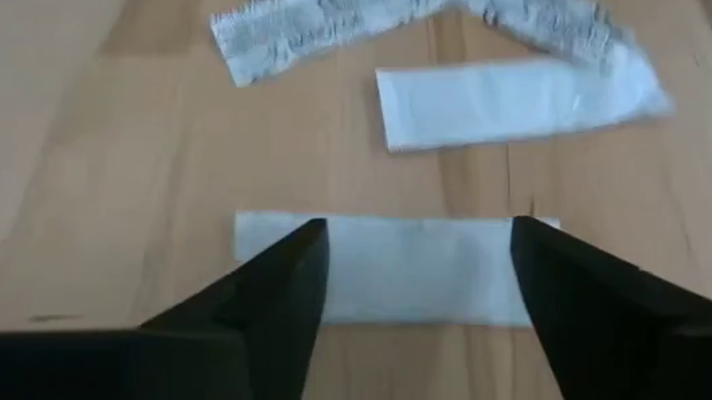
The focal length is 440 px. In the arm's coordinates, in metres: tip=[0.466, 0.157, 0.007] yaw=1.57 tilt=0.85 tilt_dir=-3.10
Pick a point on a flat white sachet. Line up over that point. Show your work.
Flat white sachet: at (398, 269)
Going straight down, the gripper lands at: (424, 245)
Offset right in the image: about -0.008 m
Offset up in the image: about -0.006 m
Image right, in the arm's axes = (cos(yaw), sin(yaw)) = (cos(1.57), sin(1.57)) = (0.001, 1.000)
Image up, in the arm's axes = (-sin(yaw), cos(yaw)) = (-1.000, 0.001)
Move = offset right * image right + offset up * image up = -0.008 * (0.001, 1.000) + (-0.006) * (-1.000, 0.001) = (0.006, -0.008) m
New position = tip + move = (0.466, 0.157) + (0.006, -0.008) = (0.472, 0.149) m
Length of the move = sqrt(0.006^2 + (-0.008)^2) = 0.010 m
Already lined up (within 0.02 m)? 0.010 < 0.02, so yes
